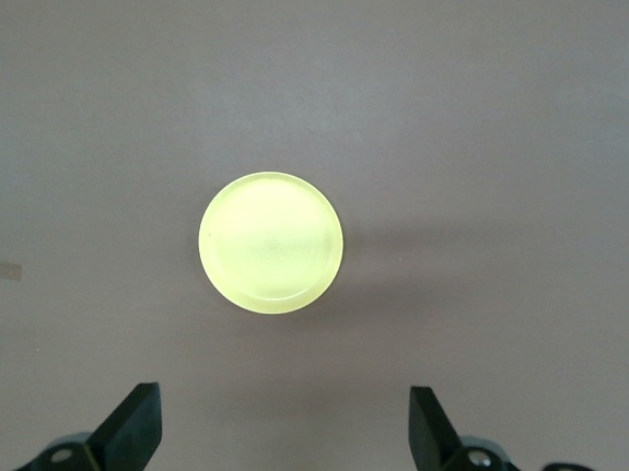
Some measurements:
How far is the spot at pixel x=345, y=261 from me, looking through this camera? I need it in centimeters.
56.4 cm
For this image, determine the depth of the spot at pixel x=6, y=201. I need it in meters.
0.559 m
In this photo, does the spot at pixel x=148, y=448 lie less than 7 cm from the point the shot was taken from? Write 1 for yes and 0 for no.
0
